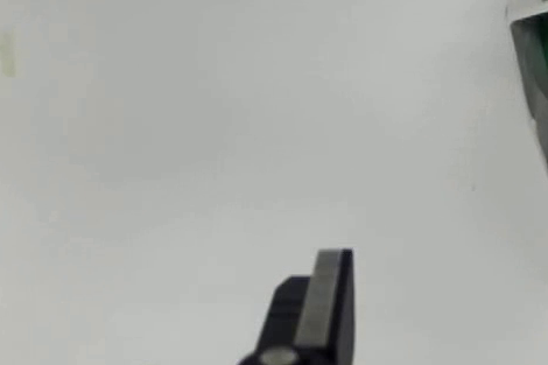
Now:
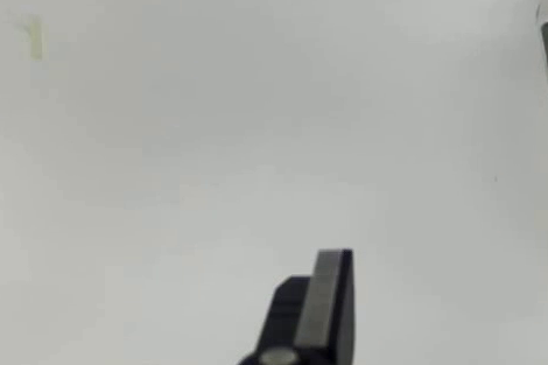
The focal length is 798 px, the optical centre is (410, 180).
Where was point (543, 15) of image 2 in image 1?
[512, 13]
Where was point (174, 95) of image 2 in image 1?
[148, 109]
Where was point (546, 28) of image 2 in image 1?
[515, 27]
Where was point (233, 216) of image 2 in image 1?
[211, 233]
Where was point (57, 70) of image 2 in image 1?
[30, 87]
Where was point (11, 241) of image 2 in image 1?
out of view
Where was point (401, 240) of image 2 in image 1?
[381, 254]
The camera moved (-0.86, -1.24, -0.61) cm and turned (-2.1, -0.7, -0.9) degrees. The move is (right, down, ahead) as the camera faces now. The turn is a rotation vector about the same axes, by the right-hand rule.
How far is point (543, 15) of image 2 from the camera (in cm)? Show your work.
In image 1: (512, 13)
Lens distortion: small
With the camera's turn undone = (512, 13) rotated by (2.1, 0.7, 0.9) degrees = (526, -16)
Disparity in y = -16 - 15 = -31 px
Pixels from centre = -16 - 180 = -196 px
Depth = (focal length * move down - pixels from centre * move ahead) / disparity = (798 * (-1.24) - (-196) * (-0.61)) / (-31) = (-989.52 - 119.56) / (-31) = -1109.08 / (-31) = 35.8 cm
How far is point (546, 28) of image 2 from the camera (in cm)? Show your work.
In image 1: (515, 27)
Lens distortion: small
With the camera's turn undone = (515, 27) rotated by (2.1, 0.7, 0.9) degrees = (528, -2)
Disparity in y = -2 - 28 = -30 px
Pixels from centre = -2 - 180 = -182 px
Depth = (focal length * move down - pixels from centre * move ahead) / disparity = (798 * (-1.24) - (-182) * (-0.61)) / (-30) = (-989.52 - 111.02) / (-30) = -1100.54 / (-30) = 36.7 cm
